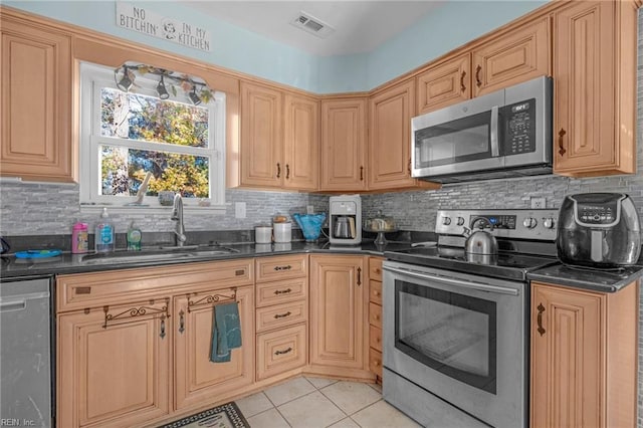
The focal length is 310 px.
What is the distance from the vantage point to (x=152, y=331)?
1.70m

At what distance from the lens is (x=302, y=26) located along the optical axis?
2.49 meters

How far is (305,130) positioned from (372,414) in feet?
7.25

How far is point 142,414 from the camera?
5.44 ft

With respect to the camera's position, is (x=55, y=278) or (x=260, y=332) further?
(x=260, y=332)

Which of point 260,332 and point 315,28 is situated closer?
point 260,332

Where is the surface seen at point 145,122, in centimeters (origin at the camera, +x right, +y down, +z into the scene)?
(-132, -69, 230)

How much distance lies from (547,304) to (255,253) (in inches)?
62.1

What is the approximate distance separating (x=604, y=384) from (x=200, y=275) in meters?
1.94

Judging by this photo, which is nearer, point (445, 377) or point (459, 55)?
point (445, 377)

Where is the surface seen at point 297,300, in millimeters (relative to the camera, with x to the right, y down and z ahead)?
(-172, 635, 2244)

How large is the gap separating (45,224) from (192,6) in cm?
181

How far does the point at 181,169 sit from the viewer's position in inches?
96.3

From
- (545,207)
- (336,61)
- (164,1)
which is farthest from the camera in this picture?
(336,61)

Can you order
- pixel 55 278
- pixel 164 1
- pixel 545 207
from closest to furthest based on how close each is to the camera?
pixel 55 278 < pixel 545 207 < pixel 164 1

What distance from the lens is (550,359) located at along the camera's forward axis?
1.29m

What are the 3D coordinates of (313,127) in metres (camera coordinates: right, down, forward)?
(-0.07, -0.79, 2.80)

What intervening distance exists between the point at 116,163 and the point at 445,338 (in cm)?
243

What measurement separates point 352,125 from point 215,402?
2326mm

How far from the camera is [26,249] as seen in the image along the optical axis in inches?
72.1

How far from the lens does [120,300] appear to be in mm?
1596

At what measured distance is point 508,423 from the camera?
4.51 feet

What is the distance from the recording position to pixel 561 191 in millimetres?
1765
